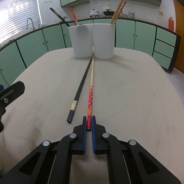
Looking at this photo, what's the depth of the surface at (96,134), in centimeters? About 7.9 cm.
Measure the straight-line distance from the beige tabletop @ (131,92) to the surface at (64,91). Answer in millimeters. About 135 mm.
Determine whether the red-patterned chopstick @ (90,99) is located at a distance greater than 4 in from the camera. Yep.
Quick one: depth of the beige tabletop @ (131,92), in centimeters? About 16.0 cm.
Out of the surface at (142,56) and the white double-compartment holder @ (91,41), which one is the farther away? The surface at (142,56).
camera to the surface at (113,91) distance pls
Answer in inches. About 6.5 in.
